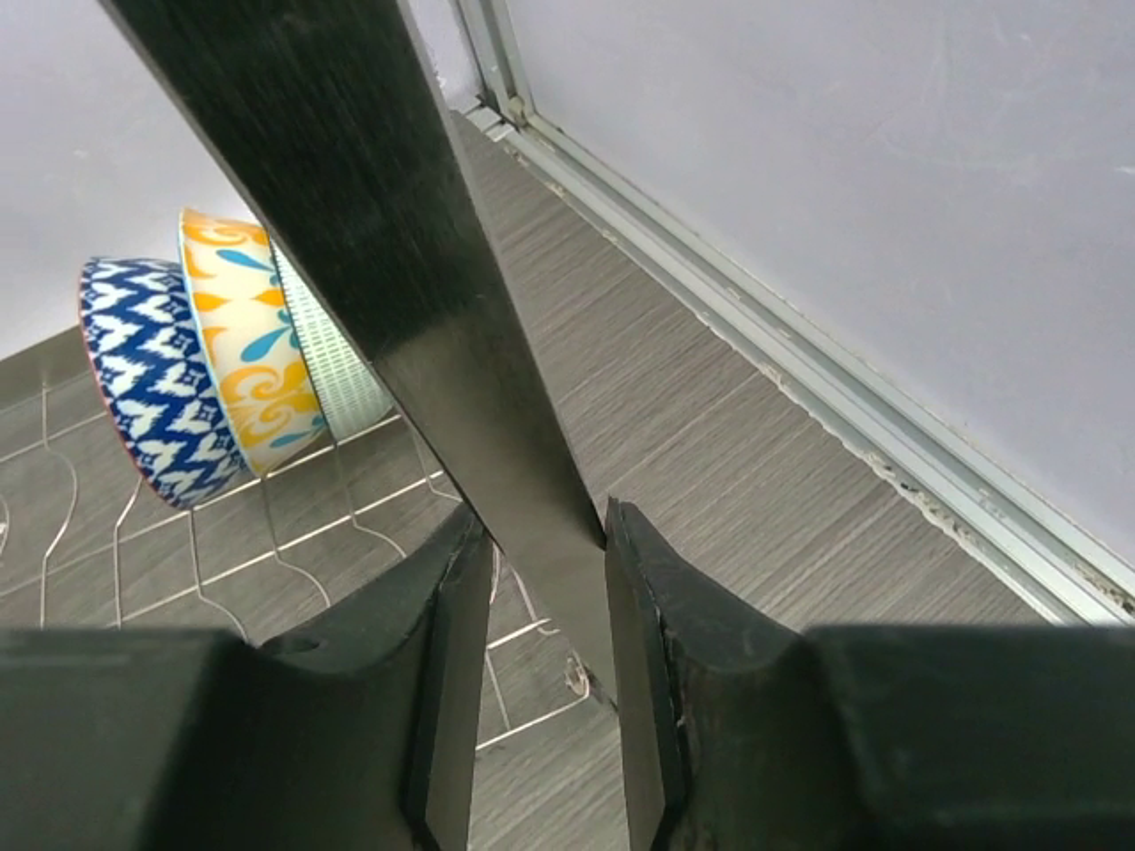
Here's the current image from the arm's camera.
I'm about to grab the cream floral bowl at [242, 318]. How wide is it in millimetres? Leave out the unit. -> 30
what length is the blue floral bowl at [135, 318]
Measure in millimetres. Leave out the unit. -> 99
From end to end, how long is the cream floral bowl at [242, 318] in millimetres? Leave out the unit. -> 101
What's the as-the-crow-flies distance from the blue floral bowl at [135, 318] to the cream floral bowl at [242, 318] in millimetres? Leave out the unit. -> 40
